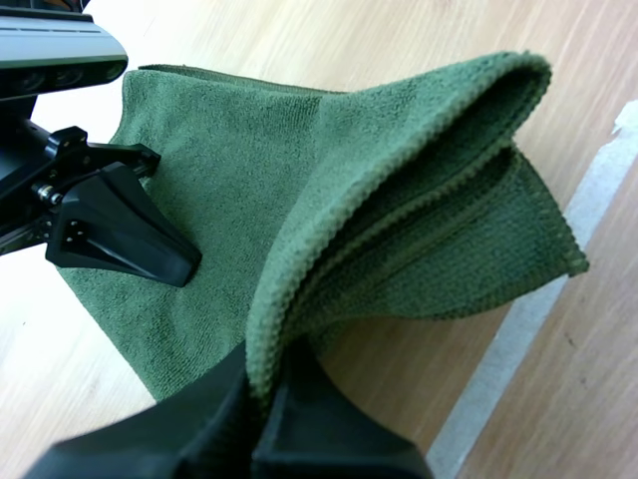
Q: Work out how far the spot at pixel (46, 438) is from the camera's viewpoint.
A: Around 27.3 centimeters.
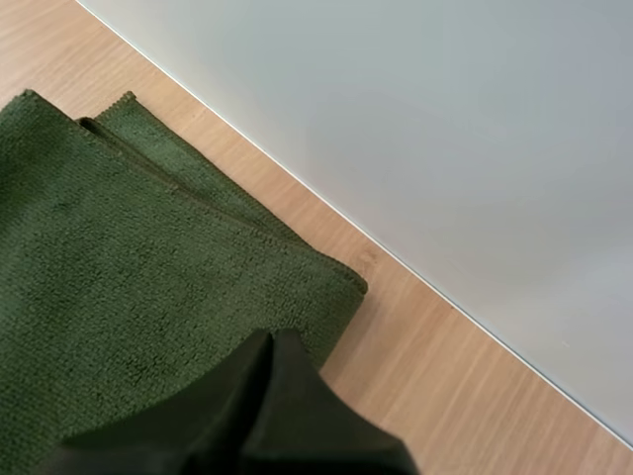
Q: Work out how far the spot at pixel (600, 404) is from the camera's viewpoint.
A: Around 16.8 centimeters.
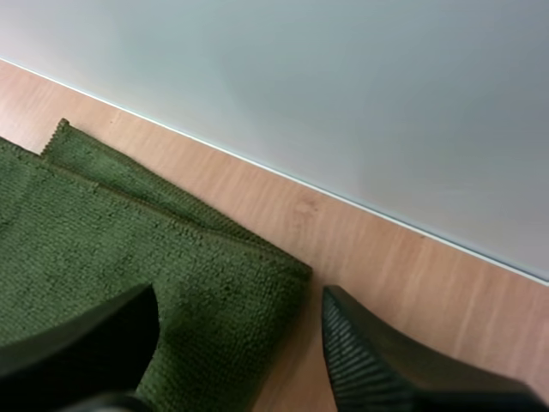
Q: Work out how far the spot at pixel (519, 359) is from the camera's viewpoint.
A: Around 10.6 centimeters.
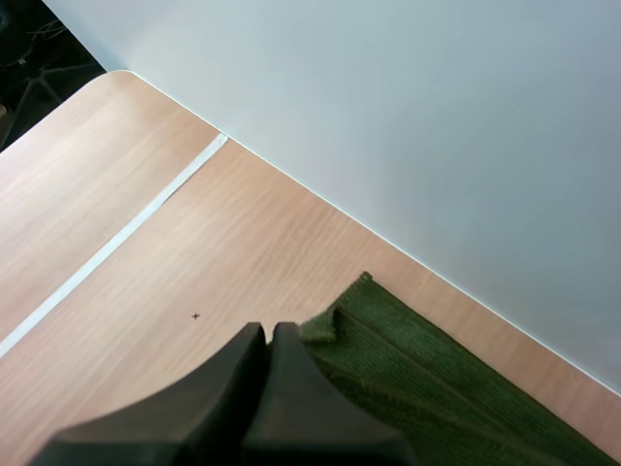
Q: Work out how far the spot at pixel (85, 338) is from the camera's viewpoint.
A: Around 26.2 centimeters.
